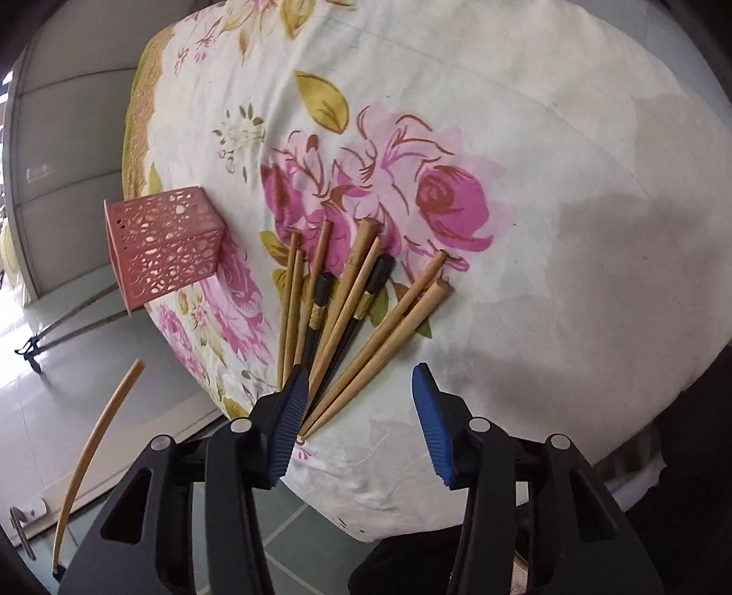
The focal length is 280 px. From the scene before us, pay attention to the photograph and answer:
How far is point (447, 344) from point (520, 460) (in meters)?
0.078

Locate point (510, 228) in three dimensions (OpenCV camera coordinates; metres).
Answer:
(0.060, -0.030, 0.099)

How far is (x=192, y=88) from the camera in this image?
0.186 meters

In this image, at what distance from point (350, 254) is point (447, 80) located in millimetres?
101

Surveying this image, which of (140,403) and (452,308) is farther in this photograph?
(140,403)

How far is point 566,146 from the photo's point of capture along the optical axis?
7.1 cm

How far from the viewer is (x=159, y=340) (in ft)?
2.365

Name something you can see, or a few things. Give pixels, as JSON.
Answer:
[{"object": "ninth wooden chopstick", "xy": [92, 440]}]

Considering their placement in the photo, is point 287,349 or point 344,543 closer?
point 287,349

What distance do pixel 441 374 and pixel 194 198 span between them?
253mm

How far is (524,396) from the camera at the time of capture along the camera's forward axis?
0.390 ft

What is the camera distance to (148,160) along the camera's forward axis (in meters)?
0.295

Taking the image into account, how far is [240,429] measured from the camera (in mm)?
73

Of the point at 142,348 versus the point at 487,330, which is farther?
the point at 142,348

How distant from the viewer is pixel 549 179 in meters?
0.081

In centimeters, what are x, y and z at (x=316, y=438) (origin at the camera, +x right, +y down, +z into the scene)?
(-4.5, 13.7, 25.9)

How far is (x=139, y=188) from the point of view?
34.5cm

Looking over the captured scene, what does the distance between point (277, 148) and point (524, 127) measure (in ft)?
0.461
